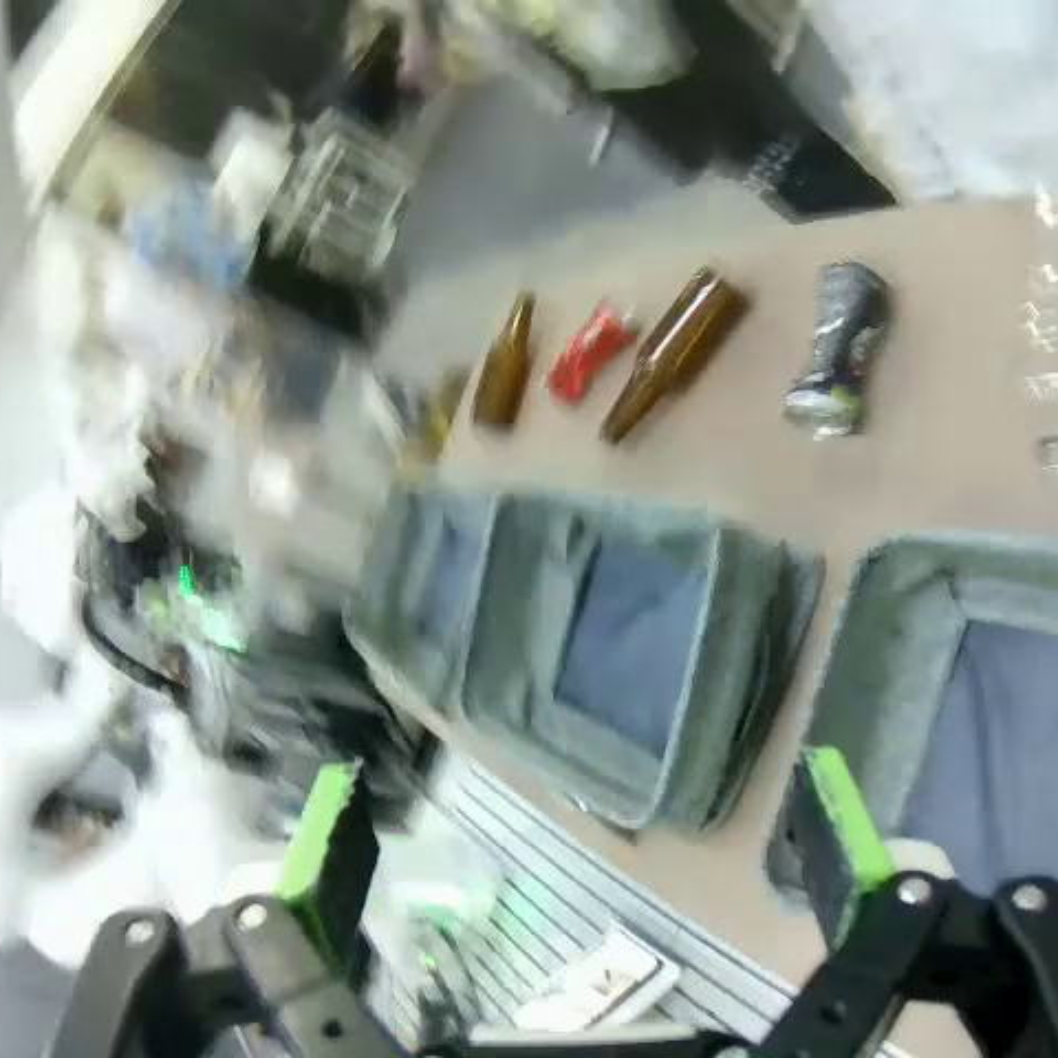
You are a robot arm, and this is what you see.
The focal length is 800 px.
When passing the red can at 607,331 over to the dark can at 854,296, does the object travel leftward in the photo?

No

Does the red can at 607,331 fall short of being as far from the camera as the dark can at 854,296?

No

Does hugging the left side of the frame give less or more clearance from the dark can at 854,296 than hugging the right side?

More

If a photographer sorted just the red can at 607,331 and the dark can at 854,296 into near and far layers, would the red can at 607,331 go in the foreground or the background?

The background

